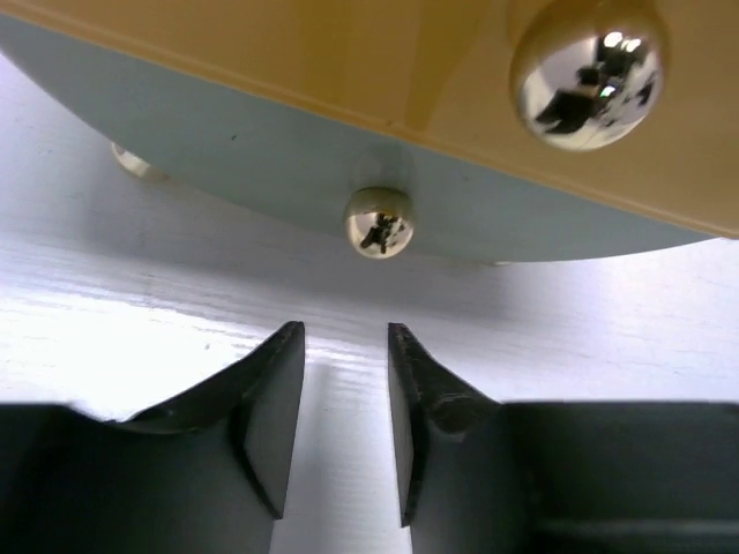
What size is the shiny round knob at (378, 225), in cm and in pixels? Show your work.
Actual size ~ 2.2 cm
Edges: (378, 188), (378, 259)
Size in the image = 259 - 188 = 71 px
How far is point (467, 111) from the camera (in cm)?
8.7
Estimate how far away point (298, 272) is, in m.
0.192
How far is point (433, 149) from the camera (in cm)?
10.5
